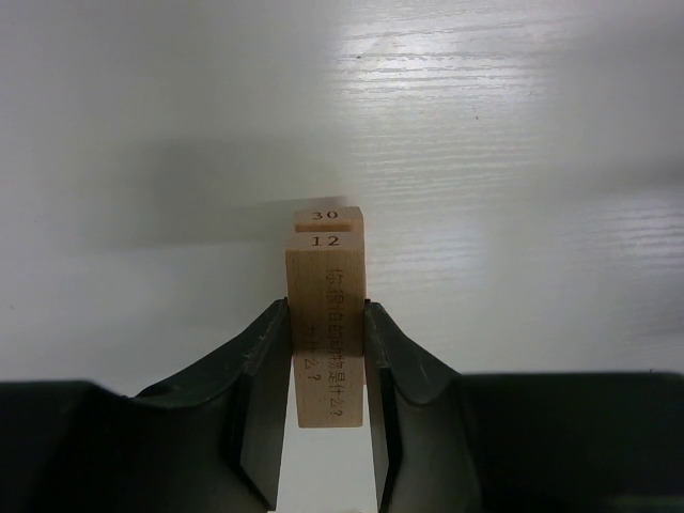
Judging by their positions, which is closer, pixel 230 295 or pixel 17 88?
pixel 17 88

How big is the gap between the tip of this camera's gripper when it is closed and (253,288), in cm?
4.9

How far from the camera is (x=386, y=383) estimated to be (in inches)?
3.00

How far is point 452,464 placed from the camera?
37mm

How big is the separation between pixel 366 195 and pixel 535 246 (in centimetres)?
8.2

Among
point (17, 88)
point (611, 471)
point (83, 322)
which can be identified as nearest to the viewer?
point (611, 471)

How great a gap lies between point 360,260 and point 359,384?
47 mm

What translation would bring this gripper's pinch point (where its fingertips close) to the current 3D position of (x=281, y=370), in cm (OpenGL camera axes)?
(-1.1, -1.2, 3.5)

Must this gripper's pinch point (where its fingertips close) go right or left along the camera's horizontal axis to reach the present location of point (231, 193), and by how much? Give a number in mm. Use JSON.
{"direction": "left", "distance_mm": 39}

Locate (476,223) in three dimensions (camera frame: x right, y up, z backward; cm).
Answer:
(5.6, 1.4, -18.0)

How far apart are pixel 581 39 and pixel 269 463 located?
0.574 ft

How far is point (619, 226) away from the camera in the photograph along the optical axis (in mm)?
187

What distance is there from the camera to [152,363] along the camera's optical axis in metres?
0.196

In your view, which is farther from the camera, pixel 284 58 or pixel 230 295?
pixel 230 295

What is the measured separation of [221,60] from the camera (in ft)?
0.477

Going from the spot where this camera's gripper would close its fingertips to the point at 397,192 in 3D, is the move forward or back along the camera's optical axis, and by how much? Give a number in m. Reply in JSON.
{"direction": "forward", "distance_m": 0.022}

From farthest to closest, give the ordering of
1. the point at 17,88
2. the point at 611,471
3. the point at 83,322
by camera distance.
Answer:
the point at 83,322 > the point at 17,88 > the point at 611,471

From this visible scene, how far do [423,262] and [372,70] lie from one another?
82mm

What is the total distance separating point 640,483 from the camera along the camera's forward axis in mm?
29

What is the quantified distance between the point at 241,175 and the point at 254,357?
0.300 ft

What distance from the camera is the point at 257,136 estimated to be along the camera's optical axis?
157 millimetres

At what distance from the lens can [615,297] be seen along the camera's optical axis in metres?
0.203

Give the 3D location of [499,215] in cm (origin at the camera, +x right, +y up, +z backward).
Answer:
(6.6, 1.8, -18.0)

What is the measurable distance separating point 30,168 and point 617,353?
0.281 meters

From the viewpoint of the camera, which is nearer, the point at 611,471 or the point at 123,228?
the point at 611,471

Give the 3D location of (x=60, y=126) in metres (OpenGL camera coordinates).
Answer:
(-0.103, 0.047, -0.149)

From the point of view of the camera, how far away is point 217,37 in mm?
142
